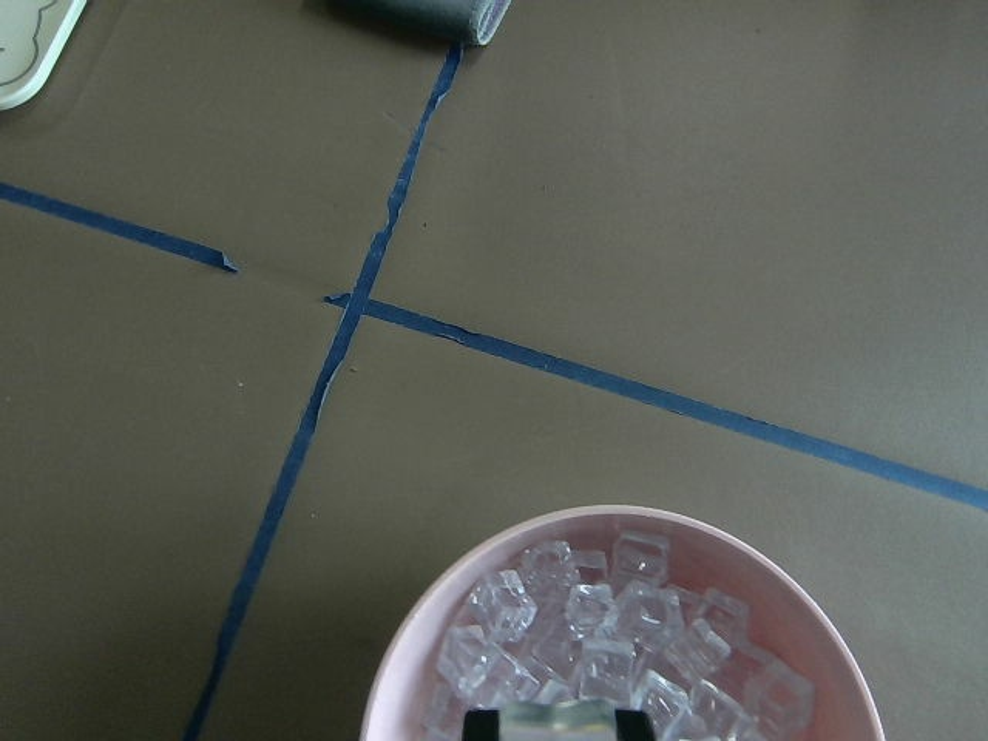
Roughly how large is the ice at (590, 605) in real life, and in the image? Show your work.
True size ≈ 2.0 cm
Edges: (590, 585), (590, 633)
Size in the image = 633 − 585 = 48 px
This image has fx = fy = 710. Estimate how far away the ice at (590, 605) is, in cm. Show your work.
Distance from the camera = focal length × true size / size in the image = 710 × 2.0 / 48 = 29.6 cm
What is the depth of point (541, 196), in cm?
42.6
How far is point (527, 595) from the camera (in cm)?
32.6
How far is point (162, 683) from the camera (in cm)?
37.2
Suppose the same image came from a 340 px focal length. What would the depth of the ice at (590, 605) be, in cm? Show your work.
Distance from the camera = focal length × true size / size in the image = 340 × 2.0 / 48 = 14.2 cm
